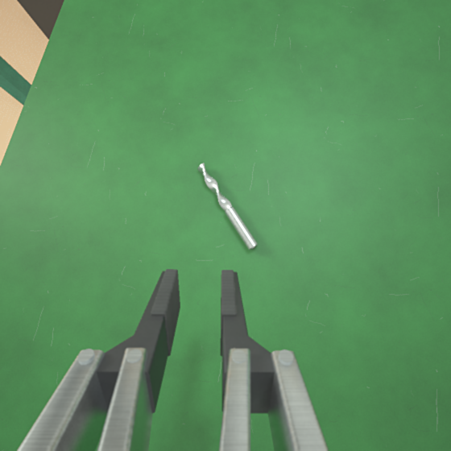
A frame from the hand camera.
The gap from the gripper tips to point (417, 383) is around 0.200 meters.
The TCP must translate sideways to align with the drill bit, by 0.018 meters right.
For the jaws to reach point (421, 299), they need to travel 0.178 meters right, 0.060 meters down and 0.058 meters forward.
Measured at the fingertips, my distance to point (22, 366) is 0.210 meters.
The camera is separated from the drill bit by 0.228 meters.
